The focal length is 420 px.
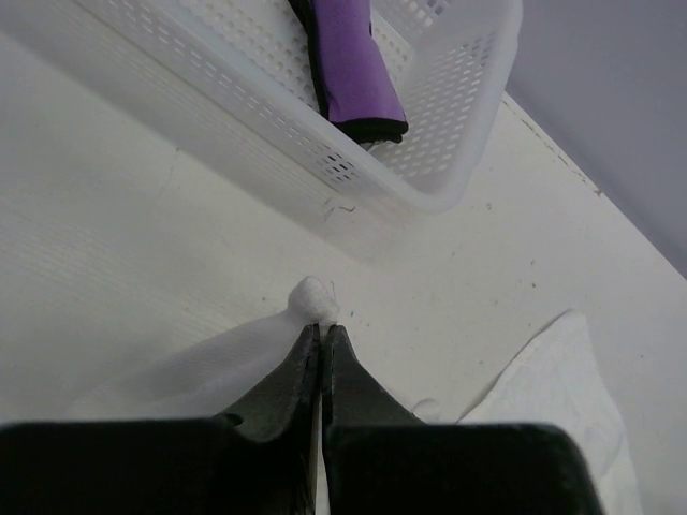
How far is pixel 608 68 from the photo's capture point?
1.508ft

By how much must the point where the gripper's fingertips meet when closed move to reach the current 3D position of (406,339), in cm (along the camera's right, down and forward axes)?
(5.8, 4.6, 22.7)

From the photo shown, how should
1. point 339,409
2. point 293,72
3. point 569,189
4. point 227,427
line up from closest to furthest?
point 227,427 → point 339,409 → point 293,72 → point 569,189

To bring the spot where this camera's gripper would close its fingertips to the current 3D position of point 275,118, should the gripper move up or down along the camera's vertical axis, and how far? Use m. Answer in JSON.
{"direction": "up", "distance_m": 0.117}

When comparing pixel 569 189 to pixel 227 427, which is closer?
pixel 227 427

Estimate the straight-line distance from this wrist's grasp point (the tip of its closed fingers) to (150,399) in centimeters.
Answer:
17.7

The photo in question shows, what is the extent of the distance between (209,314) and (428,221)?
22.6 centimetres

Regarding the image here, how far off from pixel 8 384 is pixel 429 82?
0.39 m

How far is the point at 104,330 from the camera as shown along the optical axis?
256mm

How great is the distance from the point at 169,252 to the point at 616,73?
0.50m

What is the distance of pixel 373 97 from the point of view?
1.066 ft

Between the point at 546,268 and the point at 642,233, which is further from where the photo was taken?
the point at 642,233

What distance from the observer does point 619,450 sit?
20.44 inches

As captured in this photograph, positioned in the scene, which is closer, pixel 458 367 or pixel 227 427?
pixel 227 427

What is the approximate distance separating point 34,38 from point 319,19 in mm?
196

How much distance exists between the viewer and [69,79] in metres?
0.27

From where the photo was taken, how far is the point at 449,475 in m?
0.03

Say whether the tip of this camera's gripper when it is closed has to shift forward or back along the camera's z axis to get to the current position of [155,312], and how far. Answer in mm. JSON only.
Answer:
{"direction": "forward", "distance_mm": 124}

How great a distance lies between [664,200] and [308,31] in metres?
0.56

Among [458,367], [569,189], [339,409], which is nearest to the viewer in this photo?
[339,409]

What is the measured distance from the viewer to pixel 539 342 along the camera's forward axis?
469 mm

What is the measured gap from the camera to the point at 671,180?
562 millimetres

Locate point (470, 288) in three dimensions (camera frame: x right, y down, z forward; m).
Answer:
(0.123, 0.028, 0.427)

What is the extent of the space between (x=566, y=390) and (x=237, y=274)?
15.86 inches

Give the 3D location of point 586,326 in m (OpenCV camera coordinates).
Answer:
(0.297, 0.083, 0.523)

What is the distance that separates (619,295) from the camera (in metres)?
0.58

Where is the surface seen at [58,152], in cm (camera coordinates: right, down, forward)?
(-18.2, -6.7, 25.8)
